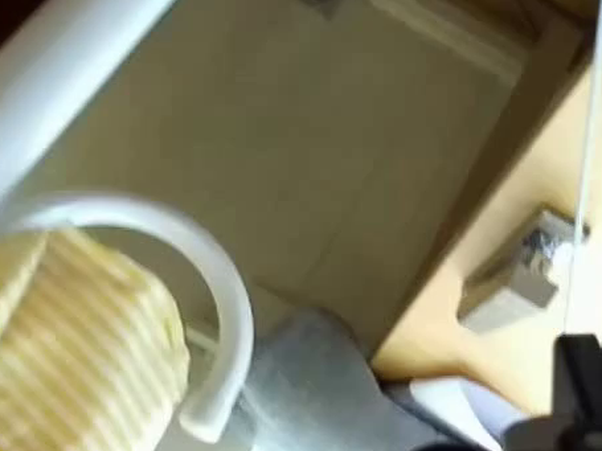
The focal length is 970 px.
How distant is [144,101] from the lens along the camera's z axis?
138.5cm

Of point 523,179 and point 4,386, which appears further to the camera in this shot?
point 523,179

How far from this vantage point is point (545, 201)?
0.587 m

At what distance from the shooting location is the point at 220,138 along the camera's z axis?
1.380 meters

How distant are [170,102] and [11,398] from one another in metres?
1.033

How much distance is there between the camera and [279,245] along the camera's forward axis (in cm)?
131.3

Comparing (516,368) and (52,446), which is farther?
(516,368)

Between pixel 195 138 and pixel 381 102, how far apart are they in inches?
11.56

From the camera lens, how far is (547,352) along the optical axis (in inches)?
29.37

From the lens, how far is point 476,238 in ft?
2.138

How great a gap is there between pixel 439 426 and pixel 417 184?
55.5 cm

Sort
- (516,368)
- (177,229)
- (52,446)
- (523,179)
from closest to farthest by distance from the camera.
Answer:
(52,446) < (177,229) < (523,179) < (516,368)

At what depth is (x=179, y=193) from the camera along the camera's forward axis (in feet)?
4.332

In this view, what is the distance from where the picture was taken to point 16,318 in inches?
15.80

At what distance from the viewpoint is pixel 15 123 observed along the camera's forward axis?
0.467 m

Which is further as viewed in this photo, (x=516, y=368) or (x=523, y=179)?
(x=516, y=368)

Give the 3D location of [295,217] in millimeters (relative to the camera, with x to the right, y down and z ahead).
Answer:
(-5, -10, 1341)

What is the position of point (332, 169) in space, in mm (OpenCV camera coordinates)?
(48, -79, 1397)

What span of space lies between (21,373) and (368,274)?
3.107 ft

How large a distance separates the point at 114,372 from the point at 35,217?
0.082 meters

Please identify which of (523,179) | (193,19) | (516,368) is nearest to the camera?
(523,179)

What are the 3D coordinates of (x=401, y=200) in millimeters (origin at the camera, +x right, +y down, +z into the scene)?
(146, -36, 1397)

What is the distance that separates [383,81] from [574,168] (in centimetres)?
96.8
